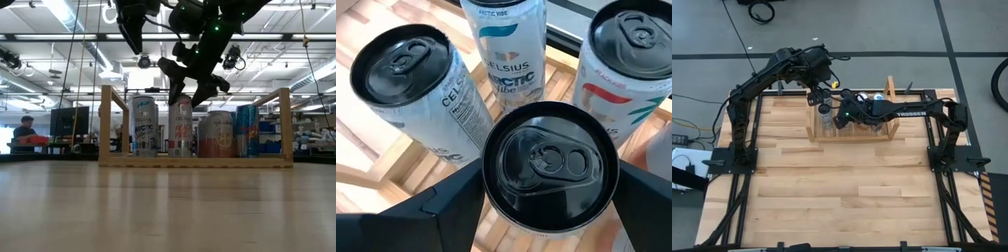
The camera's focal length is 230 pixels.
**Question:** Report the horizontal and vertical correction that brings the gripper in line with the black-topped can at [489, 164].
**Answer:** 2.7 centimeters left and 0.6 centimeters up

